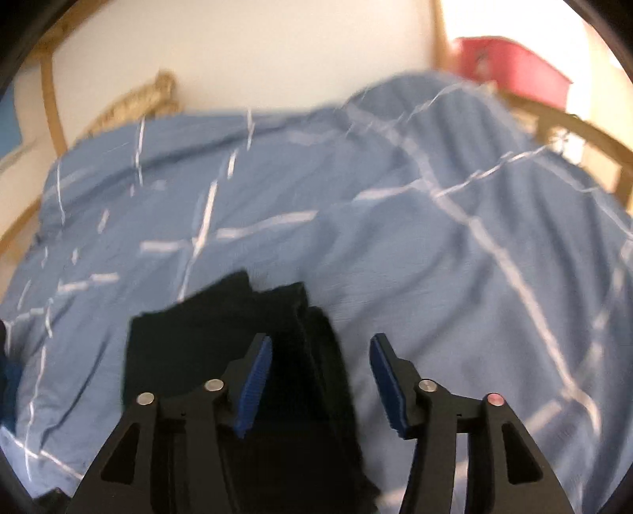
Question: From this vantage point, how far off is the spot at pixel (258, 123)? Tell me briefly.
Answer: Somewhere near 0.626m.

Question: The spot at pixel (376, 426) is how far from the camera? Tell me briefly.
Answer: Close to 0.124m.

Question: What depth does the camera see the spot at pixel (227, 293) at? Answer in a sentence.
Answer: It's about 0.182m away.

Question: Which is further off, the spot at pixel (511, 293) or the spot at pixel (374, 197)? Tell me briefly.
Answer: the spot at pixel (374, 197)

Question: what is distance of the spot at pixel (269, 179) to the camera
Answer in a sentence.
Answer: I'd say 0.346m.

